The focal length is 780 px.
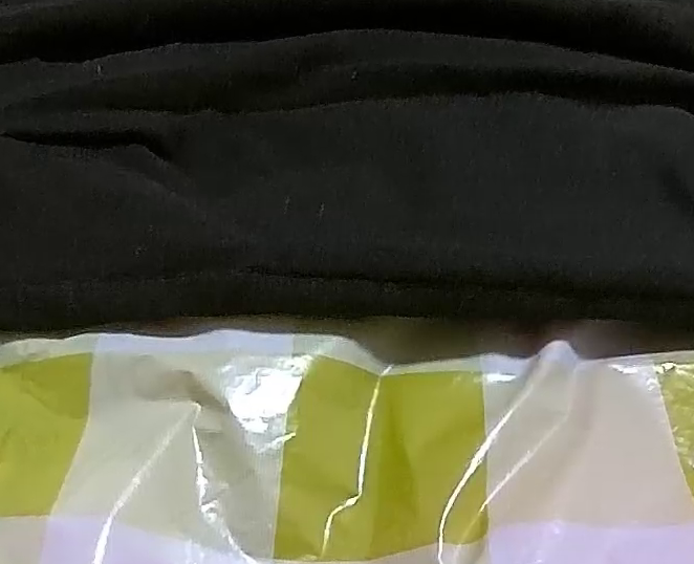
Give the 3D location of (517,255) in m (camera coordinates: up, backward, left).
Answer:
(0.008, -0.221, -0.048)

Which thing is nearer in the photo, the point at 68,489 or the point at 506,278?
the point at 68,489

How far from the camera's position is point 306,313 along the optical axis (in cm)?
21.7

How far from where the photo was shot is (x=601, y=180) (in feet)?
0.974

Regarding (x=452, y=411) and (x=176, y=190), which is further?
(x=176, y=190)

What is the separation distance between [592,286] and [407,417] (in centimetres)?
6.5

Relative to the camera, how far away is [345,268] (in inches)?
8.56

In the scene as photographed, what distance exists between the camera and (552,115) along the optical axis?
0.322 metres

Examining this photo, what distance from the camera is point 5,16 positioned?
1.222 feet

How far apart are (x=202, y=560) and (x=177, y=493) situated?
1.9 cm

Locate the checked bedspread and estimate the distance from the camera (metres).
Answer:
(3, 432), 0.197 metres

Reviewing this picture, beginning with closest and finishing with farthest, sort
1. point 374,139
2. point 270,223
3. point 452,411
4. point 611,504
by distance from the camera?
point 611,504, point 452,411, point 270,223, point 374,139

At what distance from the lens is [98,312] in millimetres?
217

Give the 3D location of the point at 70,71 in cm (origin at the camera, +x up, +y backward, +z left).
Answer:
(10.2, -34.6, 12.6)

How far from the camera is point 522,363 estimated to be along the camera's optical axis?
0.713ft

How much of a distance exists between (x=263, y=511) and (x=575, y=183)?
0.180 meters

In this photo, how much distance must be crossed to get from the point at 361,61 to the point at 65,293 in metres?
0.178

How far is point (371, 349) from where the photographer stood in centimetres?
21.9
